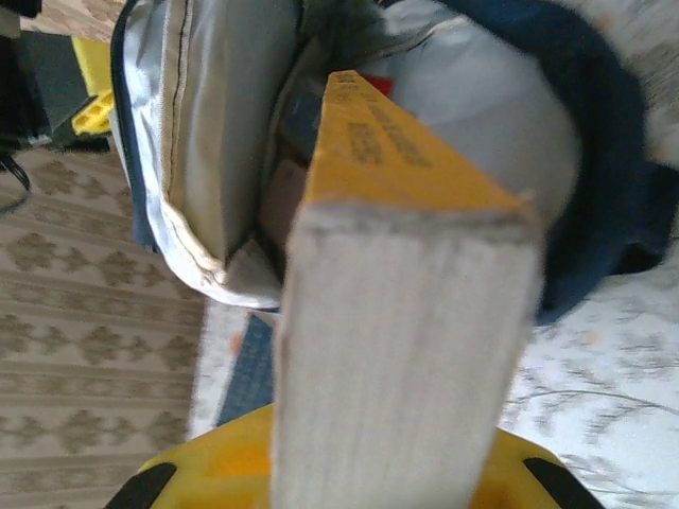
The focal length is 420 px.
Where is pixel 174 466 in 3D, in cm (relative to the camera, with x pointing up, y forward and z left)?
(-3.2, 6.2, 2.5)

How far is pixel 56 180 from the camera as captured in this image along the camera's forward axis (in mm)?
743

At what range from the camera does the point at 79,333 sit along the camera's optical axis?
712 millimetres

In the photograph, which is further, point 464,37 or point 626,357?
point 464,37

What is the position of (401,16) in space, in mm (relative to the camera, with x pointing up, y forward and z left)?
(226, 391, -56)

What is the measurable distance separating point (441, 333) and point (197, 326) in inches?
34.34

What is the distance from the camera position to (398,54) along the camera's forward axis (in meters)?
0.391

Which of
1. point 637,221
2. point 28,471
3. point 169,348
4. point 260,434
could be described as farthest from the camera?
point 169,348

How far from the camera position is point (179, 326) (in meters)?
0.824

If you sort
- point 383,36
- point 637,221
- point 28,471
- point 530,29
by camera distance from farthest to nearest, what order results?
1. point 28,471
2. point 383,36
3. point 530,29
4. point 637,221

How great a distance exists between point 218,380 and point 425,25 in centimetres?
58.7

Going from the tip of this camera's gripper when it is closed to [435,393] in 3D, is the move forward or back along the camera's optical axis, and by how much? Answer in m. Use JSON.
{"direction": "back", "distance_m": 0.048}

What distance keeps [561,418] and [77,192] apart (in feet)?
2.732

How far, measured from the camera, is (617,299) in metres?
0.257

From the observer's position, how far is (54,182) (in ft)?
2.427

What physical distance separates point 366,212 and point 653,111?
315 millimetres

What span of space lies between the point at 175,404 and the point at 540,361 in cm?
71.1

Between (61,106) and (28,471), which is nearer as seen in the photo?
(61,106)

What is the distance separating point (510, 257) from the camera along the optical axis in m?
0.040

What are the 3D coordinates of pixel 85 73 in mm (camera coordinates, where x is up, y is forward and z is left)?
(107, 243, 153)

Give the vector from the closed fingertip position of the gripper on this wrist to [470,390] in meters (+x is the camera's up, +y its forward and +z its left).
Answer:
(0.021, -0.048, -0.013)

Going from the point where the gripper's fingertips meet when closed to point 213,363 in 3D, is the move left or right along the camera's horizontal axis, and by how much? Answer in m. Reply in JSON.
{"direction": "left", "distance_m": 0.222}

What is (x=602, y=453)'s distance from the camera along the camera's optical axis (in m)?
0.244

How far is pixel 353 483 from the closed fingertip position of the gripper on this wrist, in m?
0.045

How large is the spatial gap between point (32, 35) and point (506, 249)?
31.1 cm

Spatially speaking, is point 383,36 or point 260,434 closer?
point 260,434

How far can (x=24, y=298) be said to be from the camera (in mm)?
675
